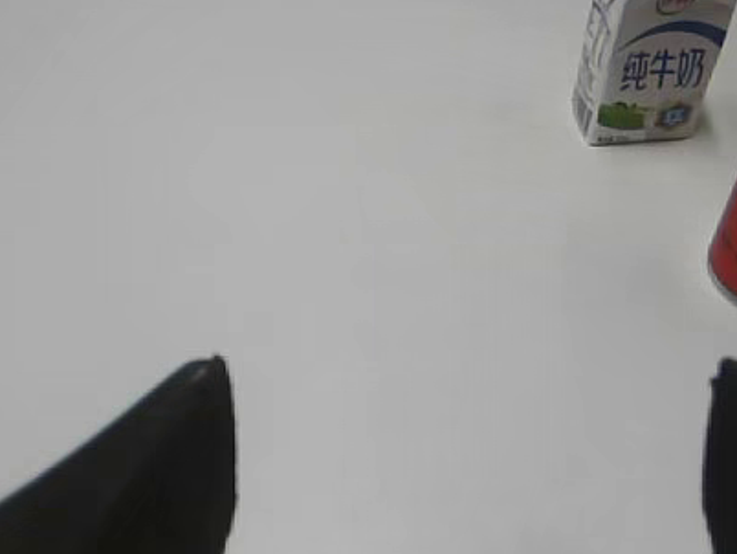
farther from viewpoint the spot at pixel column 400, row 6 vs the carton	The spot at pixel column 400, row 6
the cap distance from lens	Can't see any cap
